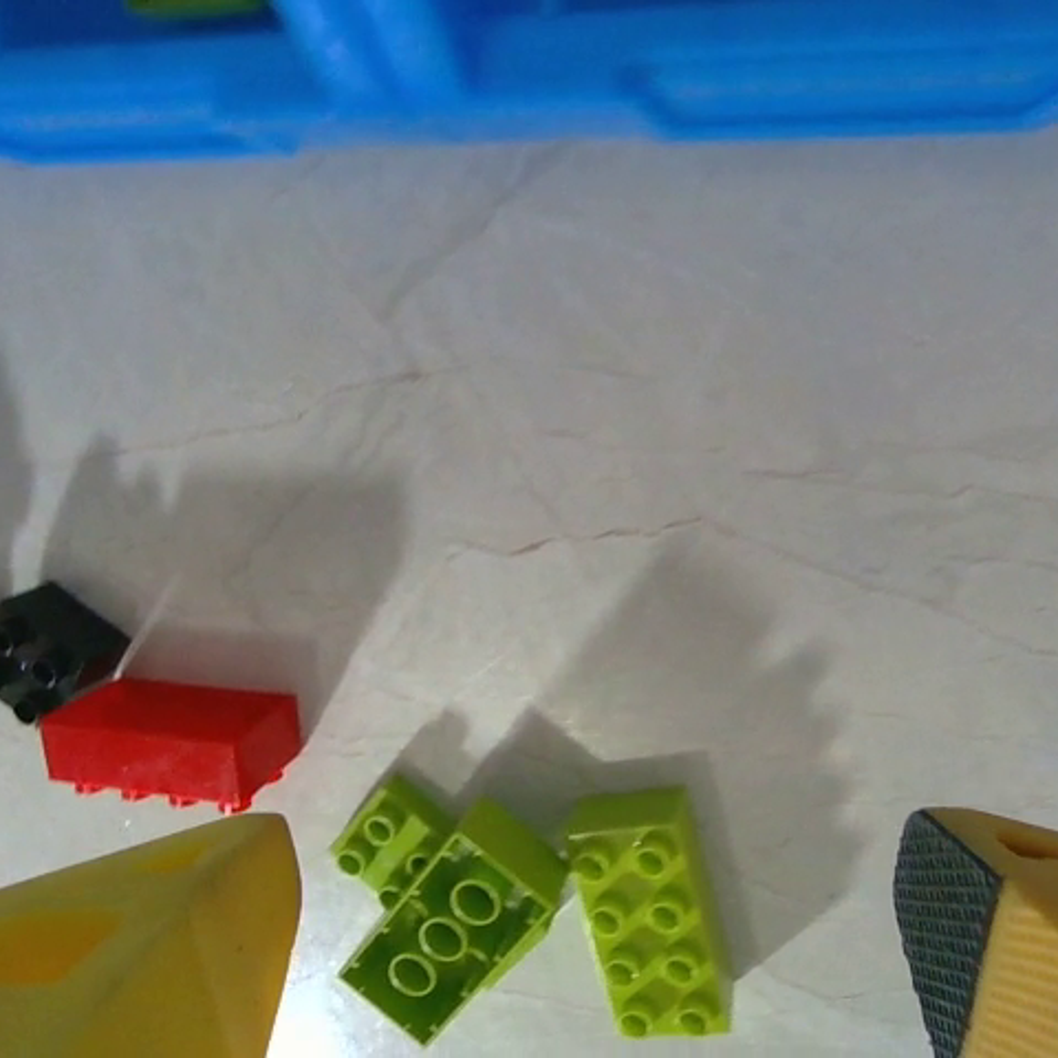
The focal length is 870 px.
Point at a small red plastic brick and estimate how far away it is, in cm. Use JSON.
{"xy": [186, 743], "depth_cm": 23.3}
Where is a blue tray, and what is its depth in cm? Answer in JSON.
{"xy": [9, 78], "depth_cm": 17.3}
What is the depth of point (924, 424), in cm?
20.0
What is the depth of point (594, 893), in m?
0.228
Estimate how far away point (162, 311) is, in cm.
23.9
